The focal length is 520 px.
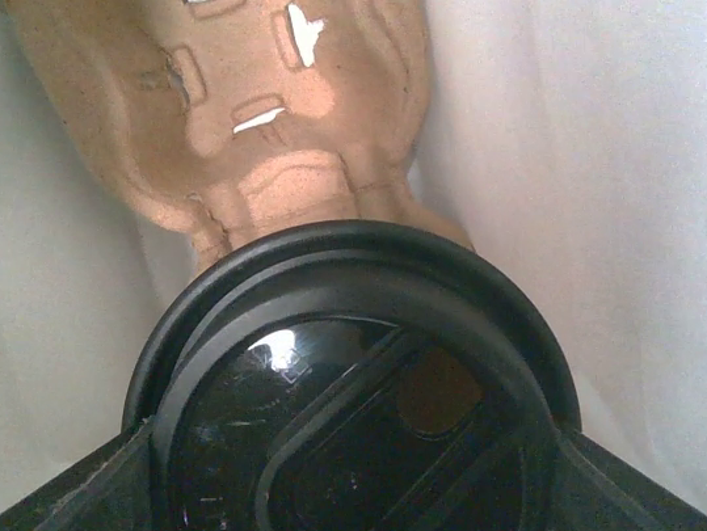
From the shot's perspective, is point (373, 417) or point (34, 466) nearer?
point (373, 417)

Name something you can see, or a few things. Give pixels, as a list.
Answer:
- pulp carrier (274, 110)

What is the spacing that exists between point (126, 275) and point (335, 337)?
4.92 inches

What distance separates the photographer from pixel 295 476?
0.085 meters

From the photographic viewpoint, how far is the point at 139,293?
0.183 m

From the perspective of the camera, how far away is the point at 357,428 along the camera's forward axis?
85mm

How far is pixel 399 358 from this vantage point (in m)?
0.084

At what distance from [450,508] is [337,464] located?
0.065 feet

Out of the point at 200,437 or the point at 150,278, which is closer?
the point at 200,437

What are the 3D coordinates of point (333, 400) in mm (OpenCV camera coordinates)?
(-3, 22, 84)

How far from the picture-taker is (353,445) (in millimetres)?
86

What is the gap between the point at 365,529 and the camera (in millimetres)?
87

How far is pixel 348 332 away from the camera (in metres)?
0.084

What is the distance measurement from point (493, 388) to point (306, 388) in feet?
0.101

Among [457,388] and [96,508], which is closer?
[96,508]

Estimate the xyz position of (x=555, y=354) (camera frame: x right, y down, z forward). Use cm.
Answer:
(4.0, 1.8, 10.2)

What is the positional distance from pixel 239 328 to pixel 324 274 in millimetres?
17

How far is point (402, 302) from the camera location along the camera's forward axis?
8.4cm
